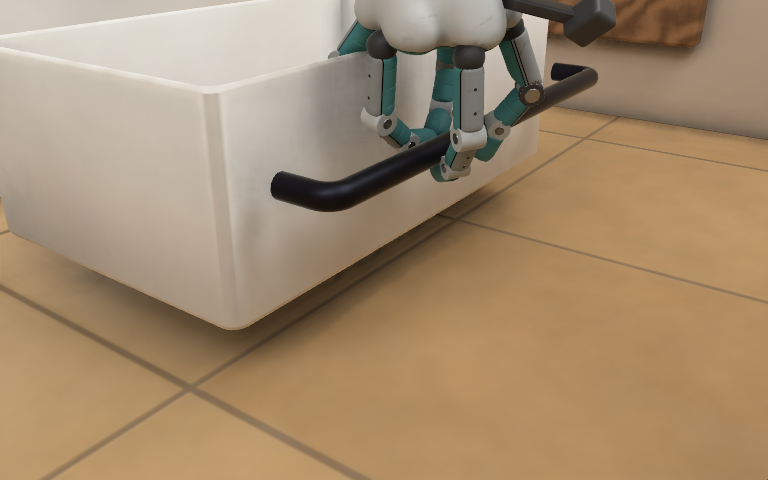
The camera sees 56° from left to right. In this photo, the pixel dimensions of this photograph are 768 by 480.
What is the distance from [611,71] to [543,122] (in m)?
0.135

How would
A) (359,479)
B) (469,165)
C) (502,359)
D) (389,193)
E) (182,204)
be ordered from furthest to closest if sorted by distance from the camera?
(389,193), (502,359), (469,165), (182,204), (359,479)

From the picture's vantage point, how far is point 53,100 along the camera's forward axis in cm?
49.2

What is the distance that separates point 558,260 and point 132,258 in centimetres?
38.1

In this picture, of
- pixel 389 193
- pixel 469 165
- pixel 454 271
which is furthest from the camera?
pixel 454 271

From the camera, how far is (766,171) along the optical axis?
2.948 ft

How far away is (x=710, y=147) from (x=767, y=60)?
140 millimetres

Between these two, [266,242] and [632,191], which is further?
[632,191]

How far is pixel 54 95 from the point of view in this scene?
0.489 m

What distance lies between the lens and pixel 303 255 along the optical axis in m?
0.499

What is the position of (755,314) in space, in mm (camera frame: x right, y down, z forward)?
(302, 61, 586)

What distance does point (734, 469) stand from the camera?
0.425m

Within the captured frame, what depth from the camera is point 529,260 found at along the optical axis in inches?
26.57

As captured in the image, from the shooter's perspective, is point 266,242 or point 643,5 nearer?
point 266,242

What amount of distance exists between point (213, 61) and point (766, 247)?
581mm

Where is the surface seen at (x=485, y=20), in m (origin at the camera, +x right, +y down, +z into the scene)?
(0.059, -0.127, 0.415)

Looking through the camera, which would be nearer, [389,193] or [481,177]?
[389,193]

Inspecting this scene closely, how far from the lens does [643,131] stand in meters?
1.058

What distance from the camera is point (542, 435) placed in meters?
0.452

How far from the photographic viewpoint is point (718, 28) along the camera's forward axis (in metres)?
1.004

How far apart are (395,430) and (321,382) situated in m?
0.072

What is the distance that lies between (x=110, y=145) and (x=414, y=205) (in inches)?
9.73

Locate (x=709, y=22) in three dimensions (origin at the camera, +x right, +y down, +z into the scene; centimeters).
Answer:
(45.6, -30.5, 100.8)
